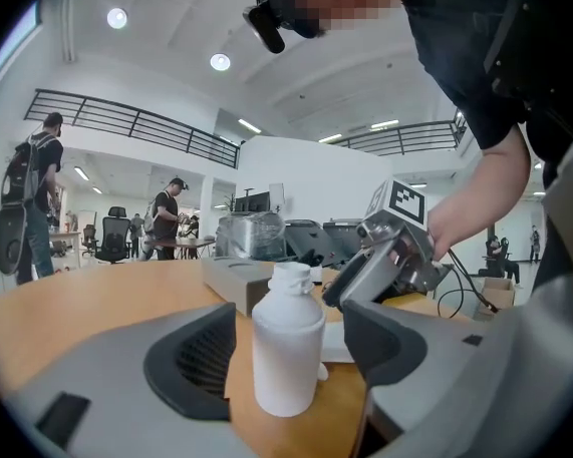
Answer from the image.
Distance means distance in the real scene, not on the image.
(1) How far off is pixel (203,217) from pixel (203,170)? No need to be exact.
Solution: 1.7 meters.
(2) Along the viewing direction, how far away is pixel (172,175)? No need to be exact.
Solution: 4.7 meters.
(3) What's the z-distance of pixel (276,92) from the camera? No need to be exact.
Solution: 5.6 meters.
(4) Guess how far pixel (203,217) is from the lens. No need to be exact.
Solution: 5.0 meters.
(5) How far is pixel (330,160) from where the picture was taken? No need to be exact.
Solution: 3.3 meters.
